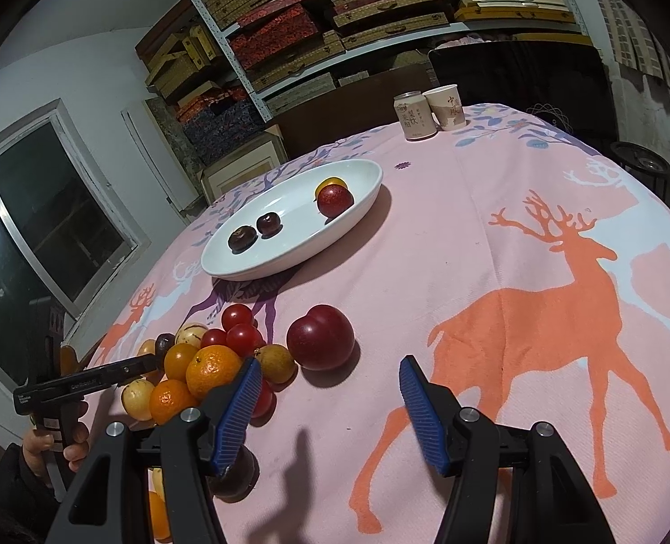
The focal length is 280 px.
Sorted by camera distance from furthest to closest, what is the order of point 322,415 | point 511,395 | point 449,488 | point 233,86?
point 233,86, point 322,415, point 511,395, point 449,488

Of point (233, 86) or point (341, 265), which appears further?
point (233, 86)

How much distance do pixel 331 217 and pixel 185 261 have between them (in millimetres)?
328

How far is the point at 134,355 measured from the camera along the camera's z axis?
280mm

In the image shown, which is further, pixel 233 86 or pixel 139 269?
pixel 233 86

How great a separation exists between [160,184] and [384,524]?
182.3 cm

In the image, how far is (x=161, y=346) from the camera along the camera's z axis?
22.3 cm

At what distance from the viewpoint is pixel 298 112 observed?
1.282m

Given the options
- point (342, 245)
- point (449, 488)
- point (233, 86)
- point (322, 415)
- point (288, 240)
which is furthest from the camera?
point (233, 86)

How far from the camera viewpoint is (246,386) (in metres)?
0.094

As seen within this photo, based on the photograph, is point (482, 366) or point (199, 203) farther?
point (199, 203)

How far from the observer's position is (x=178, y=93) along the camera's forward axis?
4.348ft

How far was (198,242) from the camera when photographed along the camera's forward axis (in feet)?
1.757

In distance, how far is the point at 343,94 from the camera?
1.181 meters

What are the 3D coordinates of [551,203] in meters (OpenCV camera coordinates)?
(0.196, -0.066, 0.187)

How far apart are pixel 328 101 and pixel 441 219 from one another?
4.224 ft

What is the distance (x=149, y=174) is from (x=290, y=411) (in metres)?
1.733

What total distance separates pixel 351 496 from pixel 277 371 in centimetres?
9.3

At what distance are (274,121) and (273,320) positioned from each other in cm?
143.3

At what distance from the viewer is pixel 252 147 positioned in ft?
4.624

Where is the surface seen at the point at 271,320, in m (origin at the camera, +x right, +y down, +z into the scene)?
(-0.056, 0.042, 0.235)

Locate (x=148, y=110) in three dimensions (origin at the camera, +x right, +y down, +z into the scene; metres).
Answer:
(-1.188, -1.077, 1.242)

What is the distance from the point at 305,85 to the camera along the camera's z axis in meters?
1.215
